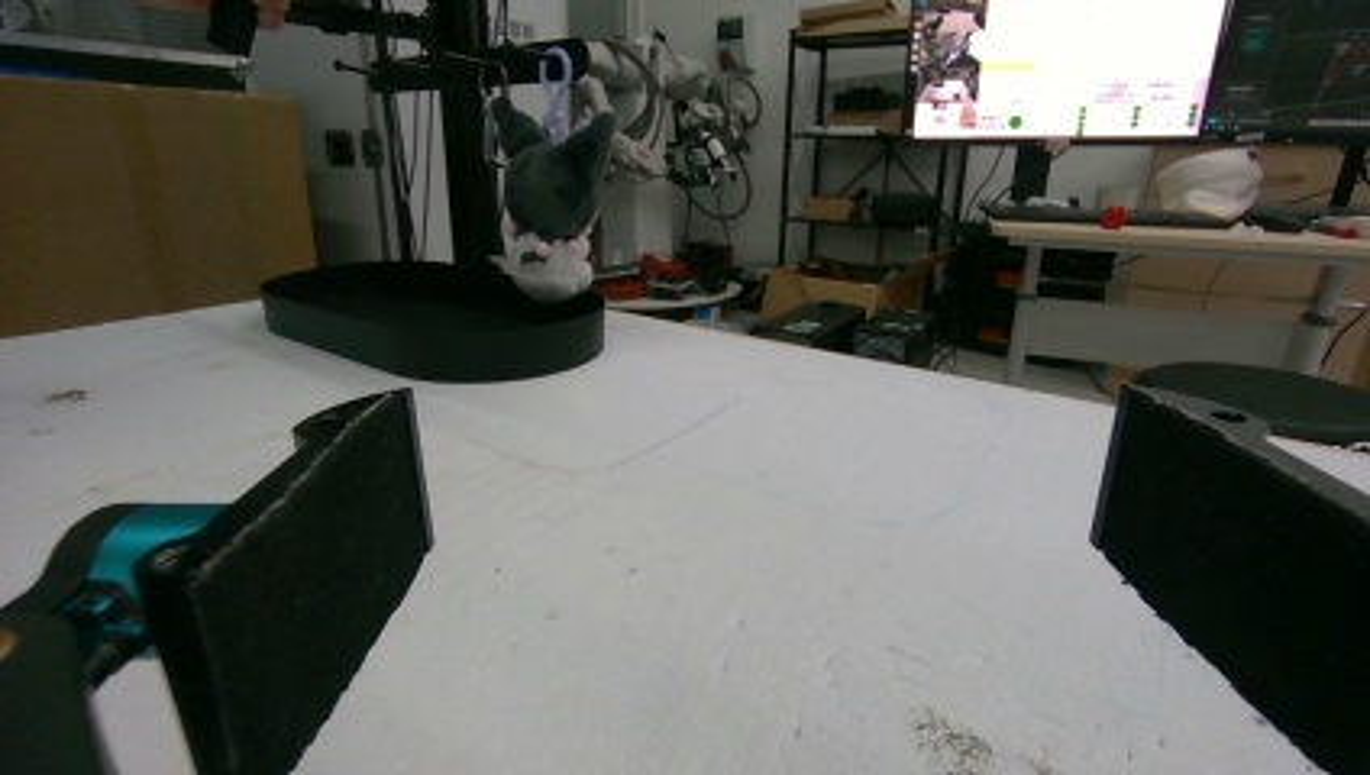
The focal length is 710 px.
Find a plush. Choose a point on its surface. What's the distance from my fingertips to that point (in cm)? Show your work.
Where the fingertips would meet: at (740, 427), depth ≈ 11.2 cm
Plush: at (554, 172), depth ≈ 45.7 cm
Forward = object depth - fingertip depth = 45.7 - 11.2 = 34.5 cm
Right of the fingertips ≈ -9.4 cm
Down from the fingertips ≈ -14.6 cm
Total distance = √(forward² + right² + down²) = √(34.5² + (-9.4)² + (-14.6)²) = 38.6 cm
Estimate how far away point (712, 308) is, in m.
3.031
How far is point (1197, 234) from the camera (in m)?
1.255
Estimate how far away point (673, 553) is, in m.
0.243
